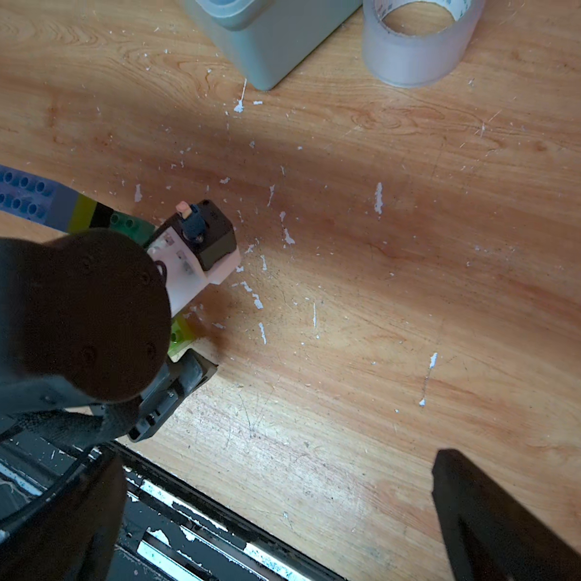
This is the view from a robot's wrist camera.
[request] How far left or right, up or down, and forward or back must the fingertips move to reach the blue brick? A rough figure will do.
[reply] left: 0.20 metres, then up: 0.04 metres, then forward: 0.18 metres
